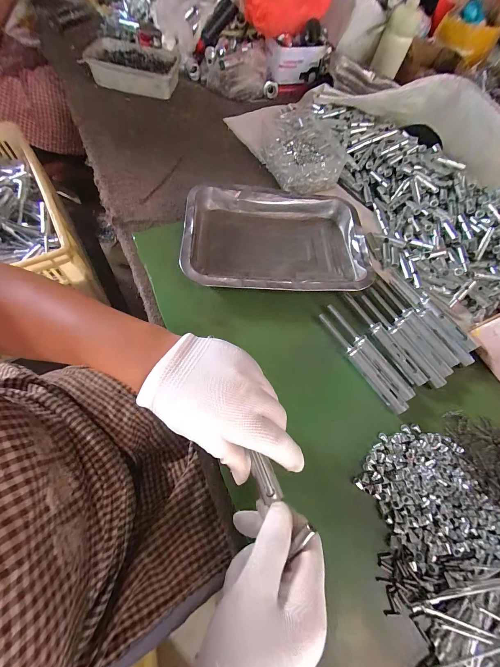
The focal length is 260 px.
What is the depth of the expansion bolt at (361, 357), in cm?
31.6
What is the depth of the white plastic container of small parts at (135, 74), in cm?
58.5
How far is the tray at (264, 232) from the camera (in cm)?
38.0
